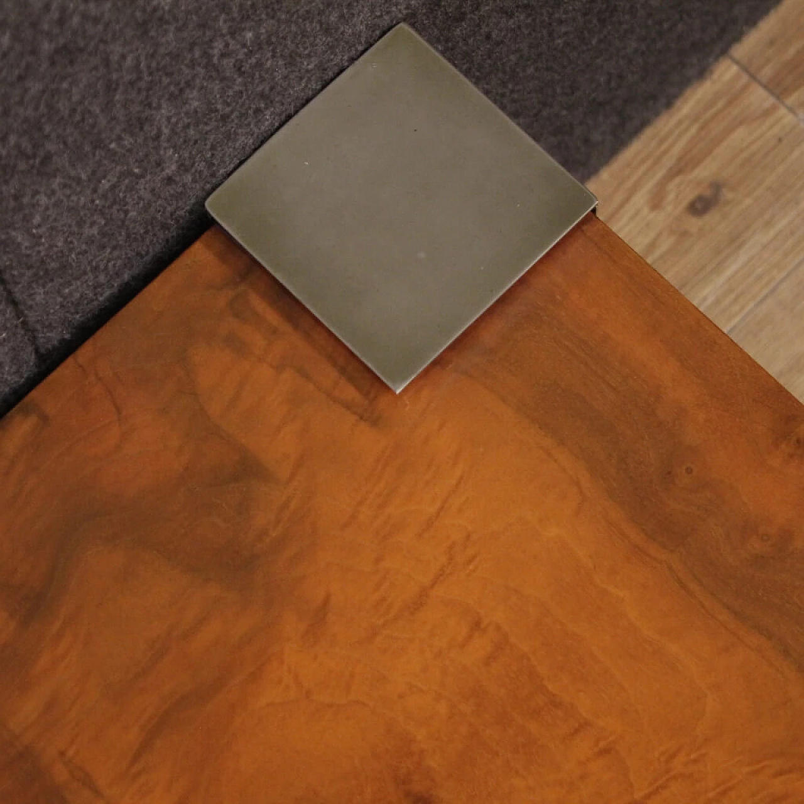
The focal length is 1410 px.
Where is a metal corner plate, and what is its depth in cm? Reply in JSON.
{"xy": [399, 204], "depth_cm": 50.4}
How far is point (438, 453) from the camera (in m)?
0.497
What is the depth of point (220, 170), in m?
0.515
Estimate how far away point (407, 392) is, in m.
0.501
